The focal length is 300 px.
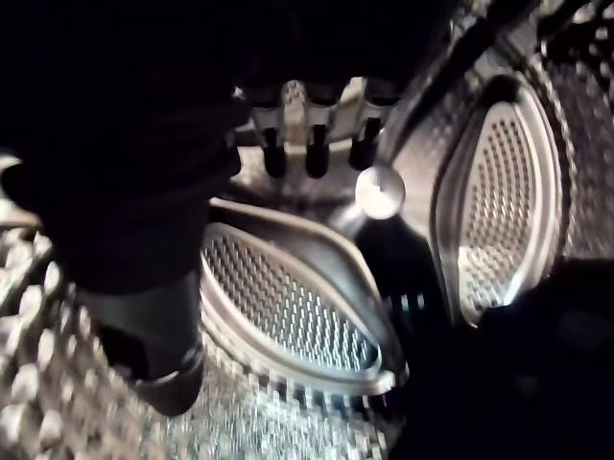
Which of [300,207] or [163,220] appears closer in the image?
[163,220]

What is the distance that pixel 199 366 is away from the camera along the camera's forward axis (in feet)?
0.289

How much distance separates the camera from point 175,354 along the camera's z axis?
0.079 meters

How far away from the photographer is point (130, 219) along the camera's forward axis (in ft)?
0.174

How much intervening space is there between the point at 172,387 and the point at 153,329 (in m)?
0.023

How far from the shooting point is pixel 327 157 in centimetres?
13.8

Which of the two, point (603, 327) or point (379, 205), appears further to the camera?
point (379, 205)

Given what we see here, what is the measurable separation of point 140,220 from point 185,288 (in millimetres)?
23

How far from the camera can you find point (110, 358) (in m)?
0.074

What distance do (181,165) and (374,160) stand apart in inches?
4.95

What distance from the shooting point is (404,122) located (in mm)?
165

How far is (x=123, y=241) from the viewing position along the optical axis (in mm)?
56

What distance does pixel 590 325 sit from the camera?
0.392 feet

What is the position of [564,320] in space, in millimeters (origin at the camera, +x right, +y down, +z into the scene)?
(117, 33, 129)

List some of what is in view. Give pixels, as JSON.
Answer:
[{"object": "perforated steel drum", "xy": [288, 296]}, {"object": "dark mass", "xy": [537, 363]}]

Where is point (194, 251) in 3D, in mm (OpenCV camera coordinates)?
(-23, 2, 70)

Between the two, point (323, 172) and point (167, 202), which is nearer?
point (167, 202)

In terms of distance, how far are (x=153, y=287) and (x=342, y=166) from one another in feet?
0.394
